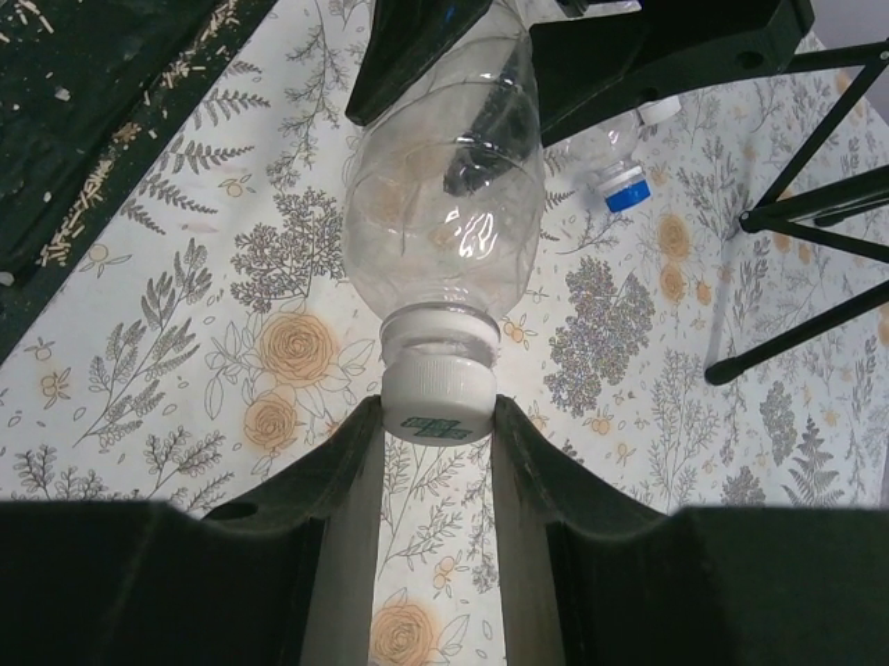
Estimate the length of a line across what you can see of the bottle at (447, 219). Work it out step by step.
Physical size: about 5.6 cm
Edge pixels: (345, 206), (538, 231)
Size in pixels = sqrt((538 - 345)^2 + (231 - 206)^2) = 195 px
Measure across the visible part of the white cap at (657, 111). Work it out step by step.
Physical size: about 3.0 cm
Edge pixels: (642, 117), (680, 104)
Size in pixels = sqrt((680 - 642)^2 + (117 - 104)^2) = 40 px
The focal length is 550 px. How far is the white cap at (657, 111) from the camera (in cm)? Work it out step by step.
Depth = focal length * physical size / size in pixels = 550 * 3.0 / 40 = 41.2 cm
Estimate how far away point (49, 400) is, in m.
0.240
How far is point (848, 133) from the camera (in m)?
0.627
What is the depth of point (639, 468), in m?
0.402
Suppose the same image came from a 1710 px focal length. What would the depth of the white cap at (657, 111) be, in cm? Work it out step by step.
Depth = focal length * physical size / size in pixels = 1710 * 3.0 / 40 = 128.2 cm
